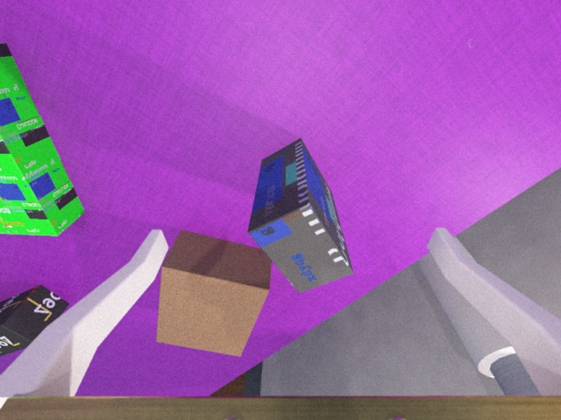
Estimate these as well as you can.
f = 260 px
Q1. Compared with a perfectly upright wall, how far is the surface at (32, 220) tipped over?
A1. 90°.

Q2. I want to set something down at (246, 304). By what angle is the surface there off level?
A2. 0°.

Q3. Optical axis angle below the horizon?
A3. 56°.

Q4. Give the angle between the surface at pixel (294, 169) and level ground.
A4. 90°.

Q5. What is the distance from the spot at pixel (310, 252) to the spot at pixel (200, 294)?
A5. 14.5cm.

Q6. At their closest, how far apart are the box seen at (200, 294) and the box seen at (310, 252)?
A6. 6.0cm.

